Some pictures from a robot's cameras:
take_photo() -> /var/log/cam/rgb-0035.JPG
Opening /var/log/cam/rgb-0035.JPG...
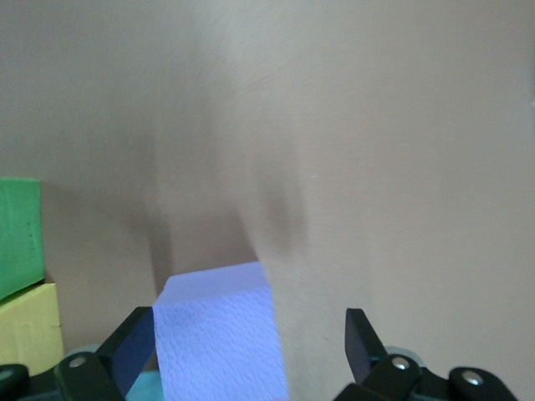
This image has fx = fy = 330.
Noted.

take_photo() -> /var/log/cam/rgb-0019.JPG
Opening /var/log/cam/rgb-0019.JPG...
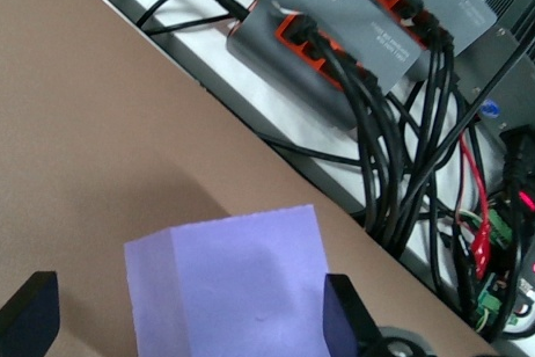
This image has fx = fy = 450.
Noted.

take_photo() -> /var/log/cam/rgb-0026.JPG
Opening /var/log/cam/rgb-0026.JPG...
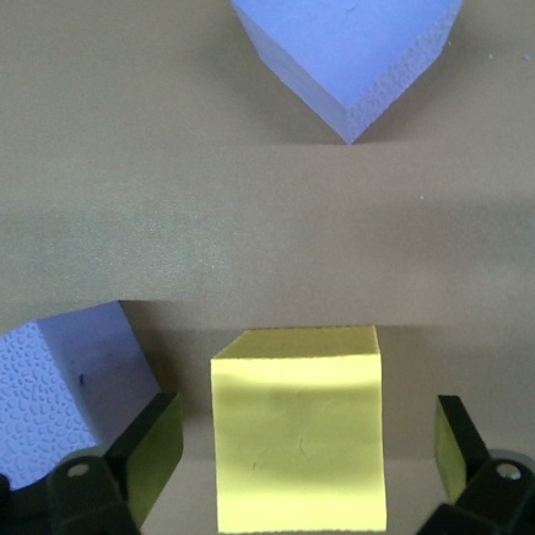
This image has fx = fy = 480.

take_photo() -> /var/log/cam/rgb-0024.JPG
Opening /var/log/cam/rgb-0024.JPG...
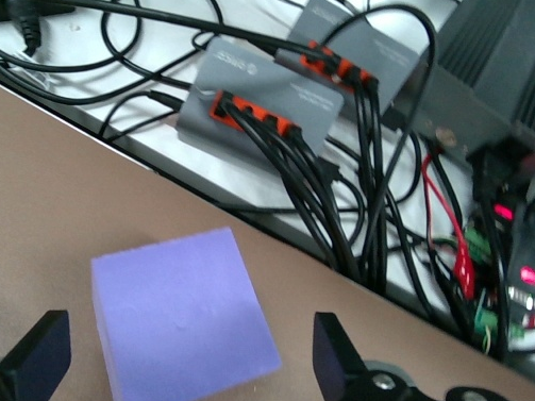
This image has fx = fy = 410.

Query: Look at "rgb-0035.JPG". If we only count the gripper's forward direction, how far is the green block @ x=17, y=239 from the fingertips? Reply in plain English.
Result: 1.8 cm forward.
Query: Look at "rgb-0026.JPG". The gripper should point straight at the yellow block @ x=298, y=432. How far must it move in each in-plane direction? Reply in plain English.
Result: Approximately 0.3 cm left and 0.3 cm down.
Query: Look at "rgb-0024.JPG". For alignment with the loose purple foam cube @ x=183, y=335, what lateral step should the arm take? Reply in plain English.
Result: 0.2 cm left, approximately.
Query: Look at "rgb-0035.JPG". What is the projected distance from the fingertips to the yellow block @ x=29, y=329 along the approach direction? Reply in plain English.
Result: 1.1 cm more.
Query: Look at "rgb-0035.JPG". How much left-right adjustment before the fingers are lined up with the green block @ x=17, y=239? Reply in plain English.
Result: Around 13.0 cm left.
